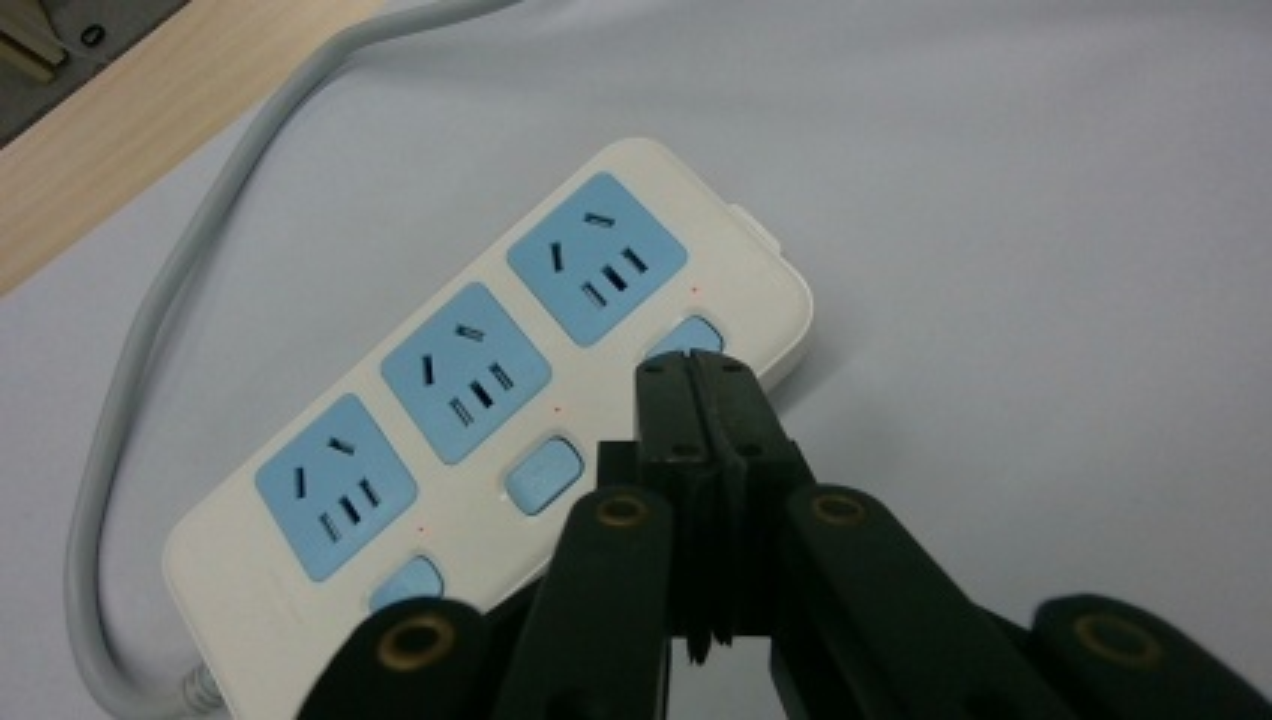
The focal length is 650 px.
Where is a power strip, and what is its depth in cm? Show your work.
Location: (403, 499)
Edge pixels: (204, 657), (748, 219)
Apparent size = √((748 − 204)² + (657 − 219)²) = 698 px
Physical size ≈ 16.6 cm
Depth = focal length × physical size / apparent size = 650 × 16.6 / 698 = 15.5 cm
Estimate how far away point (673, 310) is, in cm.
15.1
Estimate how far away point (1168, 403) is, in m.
0.152
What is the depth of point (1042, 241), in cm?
16.7
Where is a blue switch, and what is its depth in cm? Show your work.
Location: (550, 472)
Edge pixels: (514, 502), (572, 449)
Apparent size = √((572 − 514)² + (502 − 449)²) = 79 px
Physical size ≈ 1.8 cm
Depth = focal length × physical size / apparent size = 650 × 1.8 / 79 = 14.8 cm
